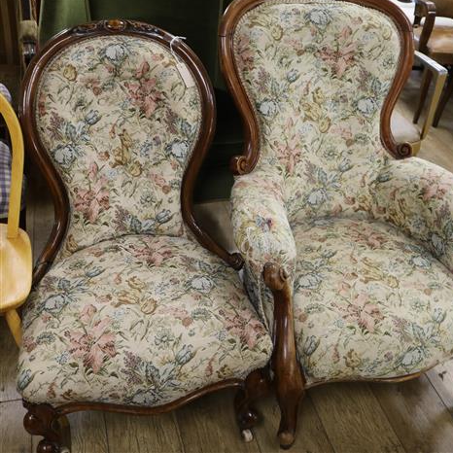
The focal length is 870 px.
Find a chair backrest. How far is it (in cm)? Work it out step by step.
Pixel: (117, 131)
Edge pixels: (113, 236), (121, 20)
Size in the image = √((121 - 113)² + (236 - 20)²) = 216 px
True size ≈ 51.7 cm
Distance = focal length × true size / size in the image = 870 × 51.7 / 216 = 208.2 cm
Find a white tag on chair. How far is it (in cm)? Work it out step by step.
Pixel: (182, 65)
Edge pixels: (173, 37), (189, 87)
Size in the image = √((189 - 173)² + (87 - 37)²) = 52 px
True size ≈ 12.6 cm
Distance = focal length × true size / size in the image = 870 × 12.6 / 52 = 210.8 cm
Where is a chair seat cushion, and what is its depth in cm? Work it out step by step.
Pixel: (138, 325)
Edge pixels: (23, 340), (253, 309)
Size in the image = √((253 - 23)² + (340 - 309)²) = 232 px
True size ≈ 50.8 cm
Distance = focal length × true size / size in the image = 870 × 50.8 / 232 = 190.5 cm
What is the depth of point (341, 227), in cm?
224.2
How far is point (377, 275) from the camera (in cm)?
205.8
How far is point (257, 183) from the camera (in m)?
2.12
